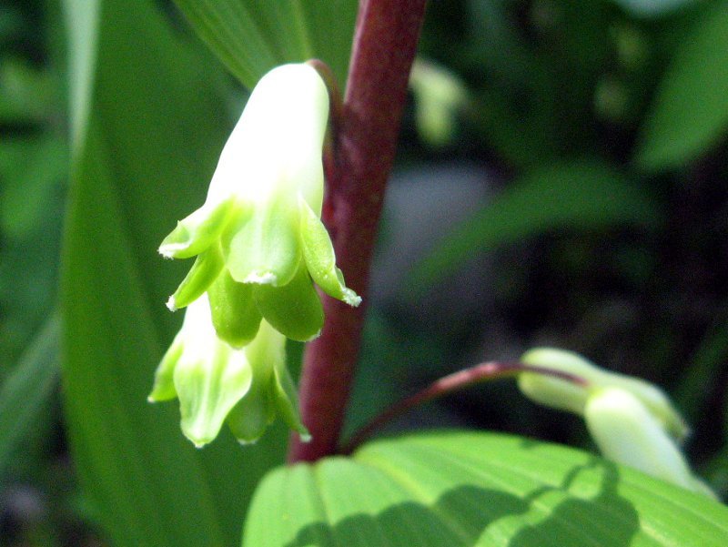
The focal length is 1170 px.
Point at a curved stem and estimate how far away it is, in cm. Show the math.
Position in the image: (448, 389)
Opposite edges: (340, 450), (581, 378)
Size in pixels = √((581 - 340)² + (450 - 378)²) = 252 px
Actual size ≈ 2.1 cm
Depth = focal length × actual size / size in pixels = 1170 × 2.1 / 252 = 9.8 cm
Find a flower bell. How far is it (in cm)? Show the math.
Position in the image: (266, 217)
Opposite edges: (241, 345), (290, 66)
Size in pixels = √((290 - 241)² + (345 - 66)²) = 283 px
Actual size ≈ 1.7 cm
Depth = focal length × actual size / size in pixels = 1170 × 1.7 / 283 = 7.0 cm
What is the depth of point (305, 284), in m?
0.072
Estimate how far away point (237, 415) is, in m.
0.080
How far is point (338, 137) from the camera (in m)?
0.087
